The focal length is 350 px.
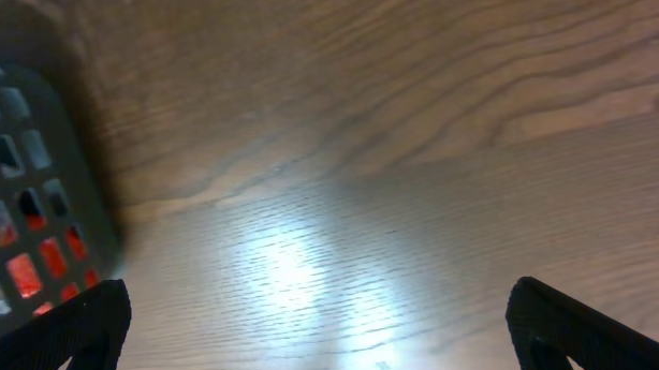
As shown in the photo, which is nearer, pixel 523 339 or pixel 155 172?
pixel 523 339

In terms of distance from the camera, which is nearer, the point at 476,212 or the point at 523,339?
the point at 523,339

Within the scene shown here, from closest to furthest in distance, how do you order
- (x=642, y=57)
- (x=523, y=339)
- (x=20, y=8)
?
1. (x=523, y=339)
2. (x=642, y=57)
3. (x=20, y=8)

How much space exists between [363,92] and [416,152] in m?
0.06

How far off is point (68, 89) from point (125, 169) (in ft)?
0.25

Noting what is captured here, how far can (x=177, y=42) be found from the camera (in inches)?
9.94

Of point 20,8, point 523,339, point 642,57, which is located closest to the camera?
point 523,339

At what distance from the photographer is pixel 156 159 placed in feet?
0.93

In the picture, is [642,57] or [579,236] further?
[579,236]

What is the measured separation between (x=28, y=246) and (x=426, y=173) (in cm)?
27.2

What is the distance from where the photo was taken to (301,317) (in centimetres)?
31.7

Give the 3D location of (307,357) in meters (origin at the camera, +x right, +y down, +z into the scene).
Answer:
(-0.021, 0.164, 0.330)

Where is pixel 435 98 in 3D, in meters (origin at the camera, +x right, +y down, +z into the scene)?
(0.075, -0.062, 0.248)

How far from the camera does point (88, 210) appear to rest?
272 mm

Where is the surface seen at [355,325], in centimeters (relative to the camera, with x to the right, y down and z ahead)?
(2.4, 12.6, 31.4)

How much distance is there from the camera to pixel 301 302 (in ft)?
1.02

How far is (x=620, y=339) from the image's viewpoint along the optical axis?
0.204 feet

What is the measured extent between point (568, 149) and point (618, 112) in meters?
0.04

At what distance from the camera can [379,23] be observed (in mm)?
236

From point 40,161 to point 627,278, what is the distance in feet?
1.46

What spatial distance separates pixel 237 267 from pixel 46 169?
16.0cm

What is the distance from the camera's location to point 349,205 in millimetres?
279

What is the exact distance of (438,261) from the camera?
28.7cm
